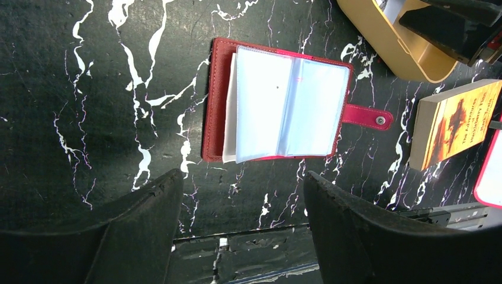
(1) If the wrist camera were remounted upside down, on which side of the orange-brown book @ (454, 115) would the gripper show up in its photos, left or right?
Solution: right
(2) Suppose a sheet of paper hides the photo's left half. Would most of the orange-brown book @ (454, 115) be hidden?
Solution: no
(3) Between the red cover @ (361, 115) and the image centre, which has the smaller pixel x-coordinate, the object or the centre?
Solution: the centre
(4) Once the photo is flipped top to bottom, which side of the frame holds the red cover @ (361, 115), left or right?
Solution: right
